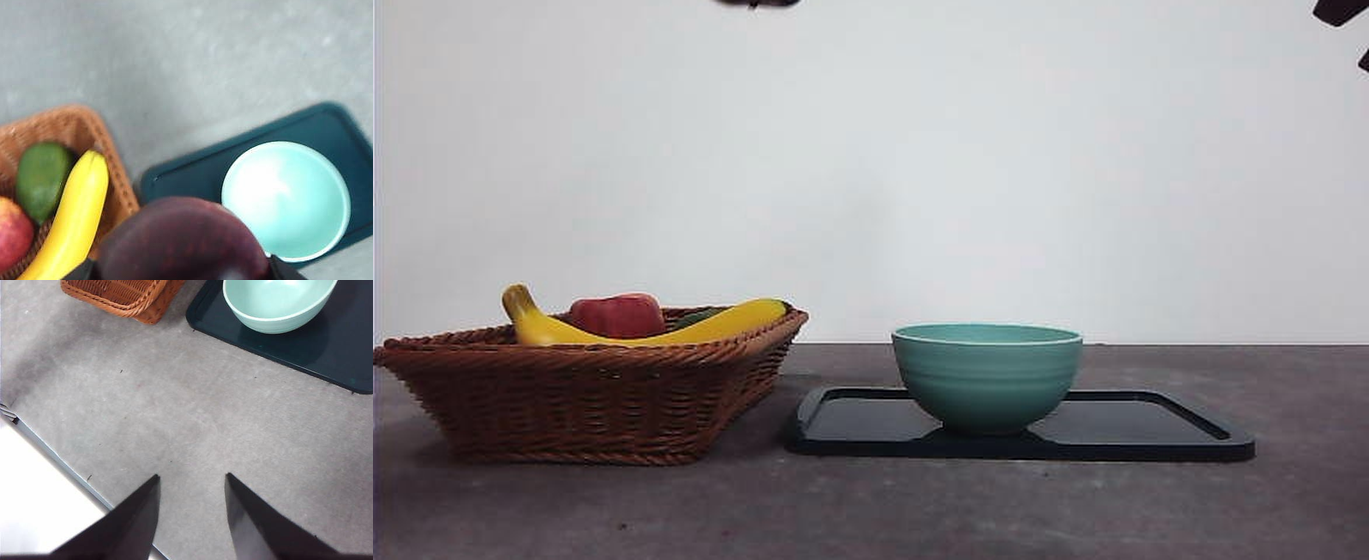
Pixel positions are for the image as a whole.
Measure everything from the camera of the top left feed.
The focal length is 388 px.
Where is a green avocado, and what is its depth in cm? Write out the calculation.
Position in the image: (41, 178)
Edges: (25, 213), (56, 142)
Apparent size = √((56 - 25)² + (213 - 142)²) = 77 px
Physical size ≈ 7.5 cm
Distance from the camera = focal length × physical size / apparent size = 388 × 7.5 / 77 = 37.8 cm
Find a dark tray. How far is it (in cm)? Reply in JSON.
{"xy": [366, 170], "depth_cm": 45.2}
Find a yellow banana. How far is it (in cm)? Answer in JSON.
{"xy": [49, 256], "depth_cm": 36.0}
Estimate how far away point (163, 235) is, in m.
0.104
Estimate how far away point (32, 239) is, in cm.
38.0
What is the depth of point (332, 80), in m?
0.503
